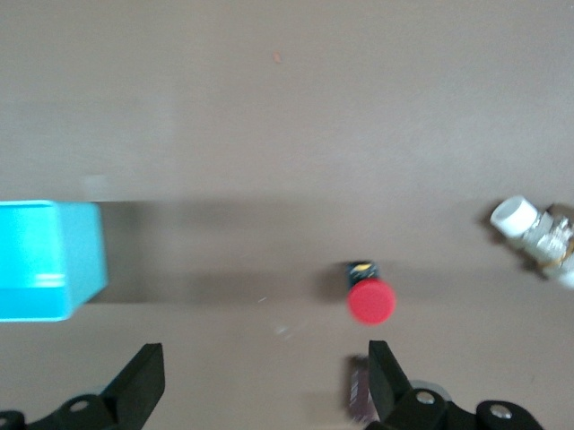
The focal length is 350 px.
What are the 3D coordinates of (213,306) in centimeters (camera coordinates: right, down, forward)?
(-8.3, 9.5, 37.3)

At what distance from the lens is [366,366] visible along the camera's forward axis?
358 mm

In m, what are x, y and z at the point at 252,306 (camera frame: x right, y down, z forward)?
(-0.040, 0.094, 0.371)

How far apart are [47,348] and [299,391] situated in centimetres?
28.9

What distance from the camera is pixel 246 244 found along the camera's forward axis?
363 millimetres

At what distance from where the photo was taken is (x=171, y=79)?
34.5 centimetres

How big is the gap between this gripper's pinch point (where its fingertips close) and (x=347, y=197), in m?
0.216

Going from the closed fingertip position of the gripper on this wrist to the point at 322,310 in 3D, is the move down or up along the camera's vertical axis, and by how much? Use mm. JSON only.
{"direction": "down", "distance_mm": 35}

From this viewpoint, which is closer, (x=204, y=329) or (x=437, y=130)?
(x=437, y=130)

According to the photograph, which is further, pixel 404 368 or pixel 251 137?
pixel 404 368

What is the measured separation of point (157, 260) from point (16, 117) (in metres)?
0.207

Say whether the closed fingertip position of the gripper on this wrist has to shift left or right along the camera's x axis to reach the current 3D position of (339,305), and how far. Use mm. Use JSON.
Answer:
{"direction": "right", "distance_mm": 63}

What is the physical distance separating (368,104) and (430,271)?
18.1cm

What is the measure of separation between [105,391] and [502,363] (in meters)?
0.392

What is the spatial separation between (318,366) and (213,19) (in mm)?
373

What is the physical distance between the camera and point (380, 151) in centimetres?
34.3

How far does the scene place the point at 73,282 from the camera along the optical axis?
31.6 cm

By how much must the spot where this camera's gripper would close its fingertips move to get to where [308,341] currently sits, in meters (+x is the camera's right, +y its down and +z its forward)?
(0.030, 0.070, 0.208)

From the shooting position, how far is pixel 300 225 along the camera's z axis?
357 mm

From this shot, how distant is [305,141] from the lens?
0.346 metres

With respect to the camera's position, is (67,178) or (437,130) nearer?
(437,130)

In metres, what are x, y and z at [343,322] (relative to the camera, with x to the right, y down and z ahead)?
(0.056, 0.110, 0.368)

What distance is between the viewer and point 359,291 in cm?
28.6

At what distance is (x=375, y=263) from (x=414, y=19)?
0.786 ft

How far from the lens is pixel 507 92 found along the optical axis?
12.99 inches
